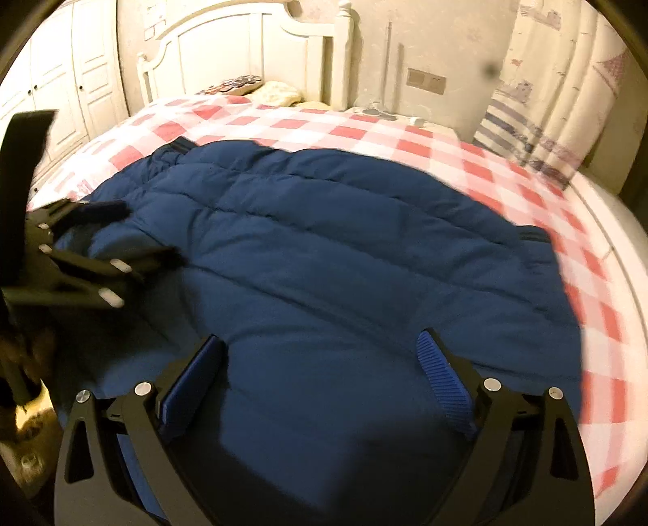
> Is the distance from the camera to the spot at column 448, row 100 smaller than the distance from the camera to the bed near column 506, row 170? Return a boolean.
False
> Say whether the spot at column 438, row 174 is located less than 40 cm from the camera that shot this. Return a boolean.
True
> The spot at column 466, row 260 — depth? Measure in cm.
It's roughly 13.0 cm from the lens.
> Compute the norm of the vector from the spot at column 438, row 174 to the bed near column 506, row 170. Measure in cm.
Roughly 20.5 cm in a straight line.
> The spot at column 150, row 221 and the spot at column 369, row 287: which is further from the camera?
The spot at column 150, row 221, by depth.
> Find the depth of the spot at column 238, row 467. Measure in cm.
The spot at column 238, row 467 sits about 6.8 cm away.
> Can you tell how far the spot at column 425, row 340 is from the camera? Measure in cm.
Around 9.9 cm.
